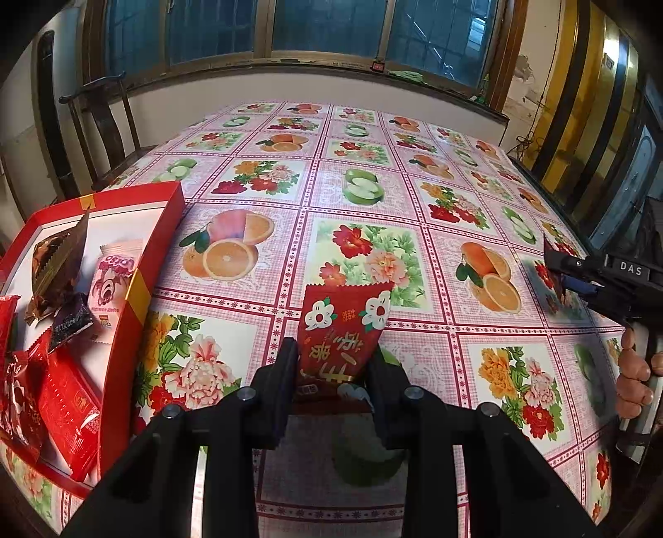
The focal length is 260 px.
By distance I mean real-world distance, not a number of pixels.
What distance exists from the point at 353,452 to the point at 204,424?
82 mm

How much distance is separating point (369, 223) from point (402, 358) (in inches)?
5.35

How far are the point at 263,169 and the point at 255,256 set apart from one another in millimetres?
158

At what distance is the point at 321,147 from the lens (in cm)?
36.2

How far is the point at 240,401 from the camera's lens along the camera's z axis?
0.072 meters

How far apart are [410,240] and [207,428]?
0.219 m

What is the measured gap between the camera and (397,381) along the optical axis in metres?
0.086

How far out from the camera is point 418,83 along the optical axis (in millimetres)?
940

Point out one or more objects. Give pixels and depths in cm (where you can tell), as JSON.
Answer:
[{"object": "dark wooden chair", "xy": [103, 123]}, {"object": "red snack packet", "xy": [343, 326], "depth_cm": 9.0}, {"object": "open red box", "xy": [137, 289], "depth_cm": 12.9}]

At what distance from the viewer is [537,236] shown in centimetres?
29.0

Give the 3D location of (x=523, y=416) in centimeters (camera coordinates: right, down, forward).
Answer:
(13.9, 10.0, 12.3)

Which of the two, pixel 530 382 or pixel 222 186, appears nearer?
pixel 530 382

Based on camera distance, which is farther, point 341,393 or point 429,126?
point 429,126

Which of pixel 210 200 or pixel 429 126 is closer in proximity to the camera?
pixel 210 200

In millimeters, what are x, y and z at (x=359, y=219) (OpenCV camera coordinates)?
(28, -57, 243)

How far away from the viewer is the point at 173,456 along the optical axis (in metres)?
0.046

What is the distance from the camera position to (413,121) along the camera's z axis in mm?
542

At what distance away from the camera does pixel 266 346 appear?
147mm
